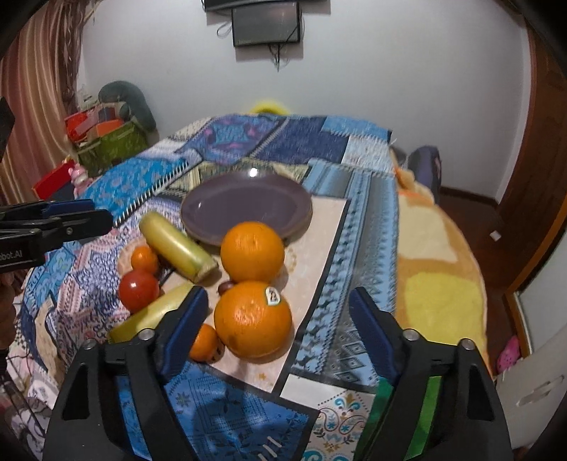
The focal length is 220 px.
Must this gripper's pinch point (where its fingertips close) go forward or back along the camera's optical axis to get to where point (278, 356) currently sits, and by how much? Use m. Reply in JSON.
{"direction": "forward", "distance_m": 0.048}

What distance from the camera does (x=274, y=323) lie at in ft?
0.527

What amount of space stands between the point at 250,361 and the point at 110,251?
0.879 feet

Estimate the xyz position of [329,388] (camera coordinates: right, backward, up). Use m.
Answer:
(0.045, -0.152, -0.132)

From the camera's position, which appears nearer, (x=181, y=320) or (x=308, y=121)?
(x=181, y=320)

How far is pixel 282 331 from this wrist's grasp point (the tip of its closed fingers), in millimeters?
53

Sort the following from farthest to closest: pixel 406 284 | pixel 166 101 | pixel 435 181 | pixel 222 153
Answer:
pixel 166 101
pixel 435 181
pixel 222 153
pixel 406 284

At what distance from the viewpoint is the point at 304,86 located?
111.6cm

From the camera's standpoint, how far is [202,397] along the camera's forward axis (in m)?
0.137

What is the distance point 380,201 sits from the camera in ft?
1.084

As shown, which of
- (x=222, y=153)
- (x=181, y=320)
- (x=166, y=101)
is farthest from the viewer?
(x=166, y=101)

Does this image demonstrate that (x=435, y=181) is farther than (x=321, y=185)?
Yes

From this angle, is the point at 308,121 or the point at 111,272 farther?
the point at 308,121

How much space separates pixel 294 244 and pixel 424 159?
51.17 inches

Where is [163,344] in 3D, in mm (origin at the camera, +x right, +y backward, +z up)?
(-43, -67, -41)

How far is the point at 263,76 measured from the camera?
110.3 centimetres

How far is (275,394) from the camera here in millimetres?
147

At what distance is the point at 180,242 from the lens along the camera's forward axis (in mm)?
229

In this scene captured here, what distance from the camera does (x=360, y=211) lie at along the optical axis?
31.5 cm

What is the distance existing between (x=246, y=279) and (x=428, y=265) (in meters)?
0.233

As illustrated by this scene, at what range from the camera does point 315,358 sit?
0.174 m

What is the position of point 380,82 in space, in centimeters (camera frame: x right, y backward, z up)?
(63.3, -99.1, 92.9)

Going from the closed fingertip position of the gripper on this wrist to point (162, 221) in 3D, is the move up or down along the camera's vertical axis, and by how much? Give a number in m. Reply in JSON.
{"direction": "up", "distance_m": 0.052}

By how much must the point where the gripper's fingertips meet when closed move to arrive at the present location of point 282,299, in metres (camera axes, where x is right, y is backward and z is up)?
(0.003, -0.048, -0.017)

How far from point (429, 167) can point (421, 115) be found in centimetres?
36.8

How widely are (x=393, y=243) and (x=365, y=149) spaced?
30.7cm

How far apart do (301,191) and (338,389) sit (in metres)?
0.280
